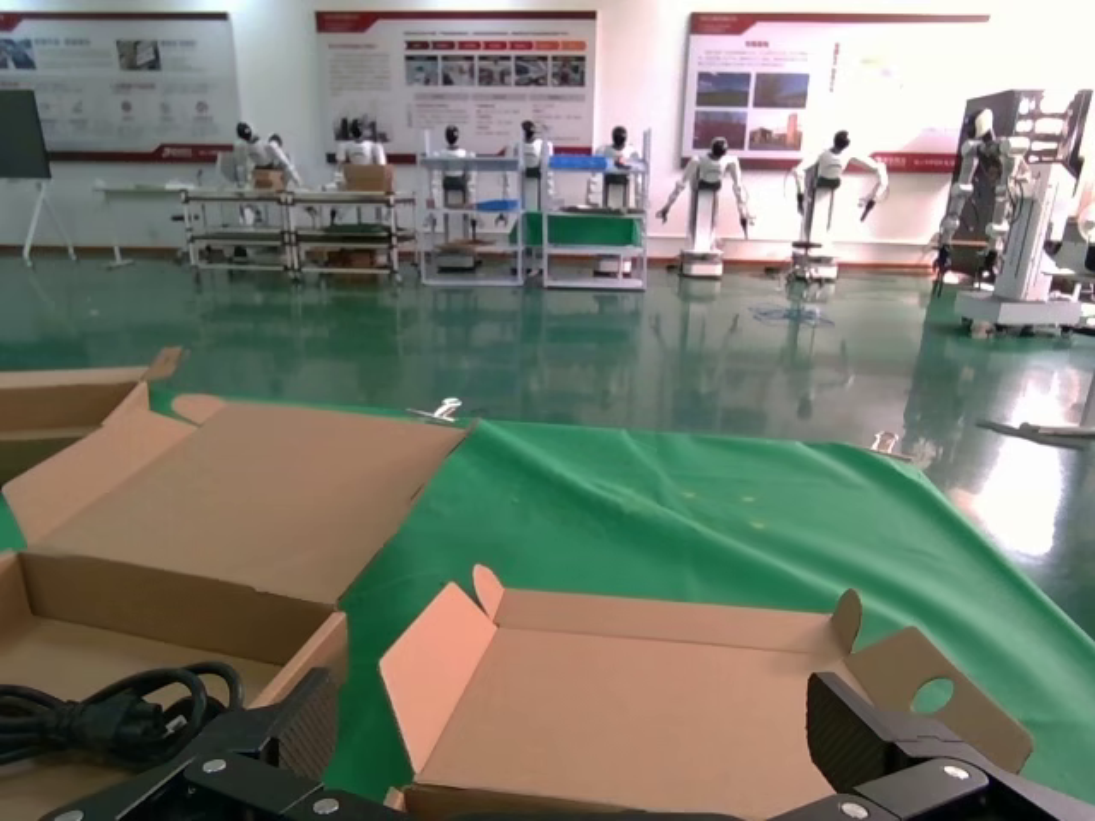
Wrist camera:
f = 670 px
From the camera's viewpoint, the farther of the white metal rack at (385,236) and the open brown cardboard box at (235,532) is the white metal rack.
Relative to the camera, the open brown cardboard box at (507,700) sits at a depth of 14.5 inches.
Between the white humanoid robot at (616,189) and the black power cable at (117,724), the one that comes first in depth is the black power cable.
